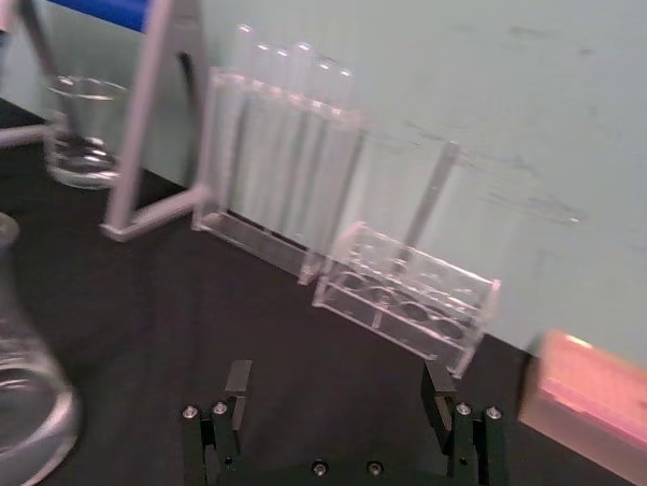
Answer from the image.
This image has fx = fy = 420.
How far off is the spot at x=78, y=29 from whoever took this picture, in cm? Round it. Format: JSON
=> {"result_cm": 58}
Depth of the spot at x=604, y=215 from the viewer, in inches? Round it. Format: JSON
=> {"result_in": 15}
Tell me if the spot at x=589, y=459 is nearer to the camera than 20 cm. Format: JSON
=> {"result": false}
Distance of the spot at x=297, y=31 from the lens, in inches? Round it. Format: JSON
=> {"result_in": 17}
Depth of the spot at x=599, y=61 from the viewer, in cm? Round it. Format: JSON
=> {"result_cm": 33}
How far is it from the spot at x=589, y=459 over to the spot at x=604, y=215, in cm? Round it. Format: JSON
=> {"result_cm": 21}
